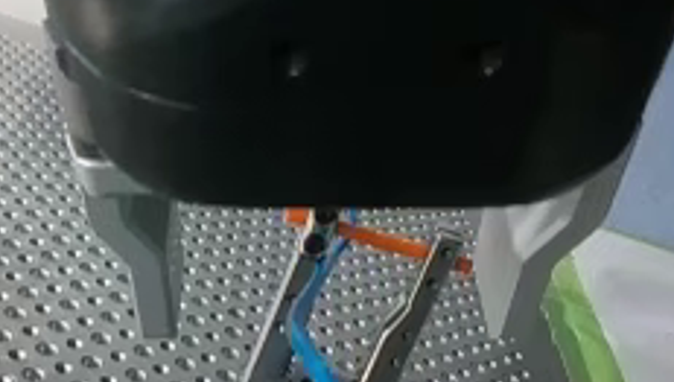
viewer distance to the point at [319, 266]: 179 mm
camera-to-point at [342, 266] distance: 559 mm
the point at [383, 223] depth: 645 mm
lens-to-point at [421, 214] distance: 691 mm
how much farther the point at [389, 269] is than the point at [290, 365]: 390 mm
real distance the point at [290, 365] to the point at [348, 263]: 377 mm
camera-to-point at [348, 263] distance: 565 mm
